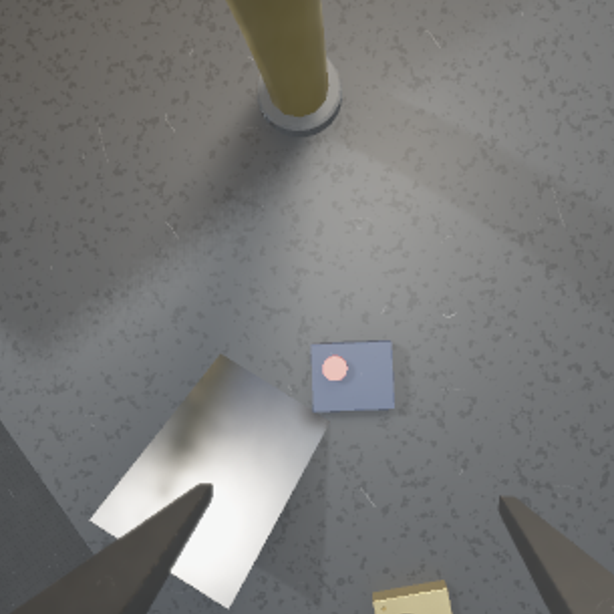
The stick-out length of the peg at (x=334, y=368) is 1.1 cm.
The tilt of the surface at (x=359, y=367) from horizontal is 0°.
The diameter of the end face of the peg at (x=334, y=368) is 2.3 cm.
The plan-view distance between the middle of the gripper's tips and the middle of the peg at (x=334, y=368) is 1.7 cm.
